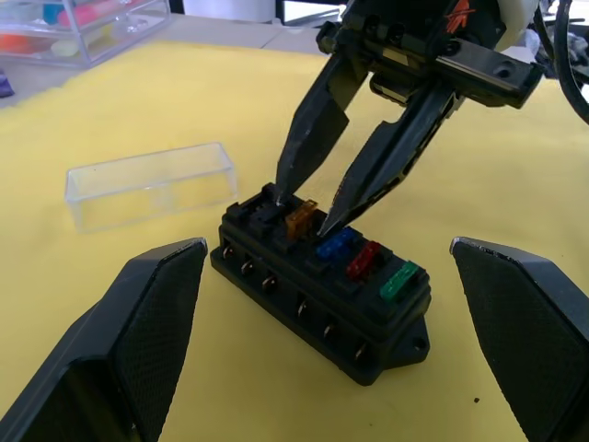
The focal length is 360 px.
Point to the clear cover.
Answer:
(152, 184)

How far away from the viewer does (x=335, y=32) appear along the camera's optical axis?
0.505ft

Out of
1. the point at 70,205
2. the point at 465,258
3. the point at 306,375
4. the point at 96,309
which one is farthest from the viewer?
the point at 70,205

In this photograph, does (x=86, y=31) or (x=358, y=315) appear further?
(x=86, y=31)

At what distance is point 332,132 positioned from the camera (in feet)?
0.531

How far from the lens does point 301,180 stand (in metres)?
0.156

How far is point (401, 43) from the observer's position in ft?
0.429

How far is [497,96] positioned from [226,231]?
117 mm

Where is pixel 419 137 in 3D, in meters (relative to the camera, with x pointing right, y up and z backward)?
(0.047, 0.029, -0.134)

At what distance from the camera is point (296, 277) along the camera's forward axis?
13.9 cm

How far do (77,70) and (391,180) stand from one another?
45.7cm

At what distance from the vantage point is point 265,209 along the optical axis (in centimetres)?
16.0

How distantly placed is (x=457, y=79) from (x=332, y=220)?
68mm

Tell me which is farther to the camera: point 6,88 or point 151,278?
point 6,88

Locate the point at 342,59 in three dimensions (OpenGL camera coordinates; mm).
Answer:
(21, 66, -153)

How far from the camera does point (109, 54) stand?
489mm

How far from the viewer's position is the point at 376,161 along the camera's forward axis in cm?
13.3

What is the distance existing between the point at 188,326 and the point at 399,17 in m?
0.125
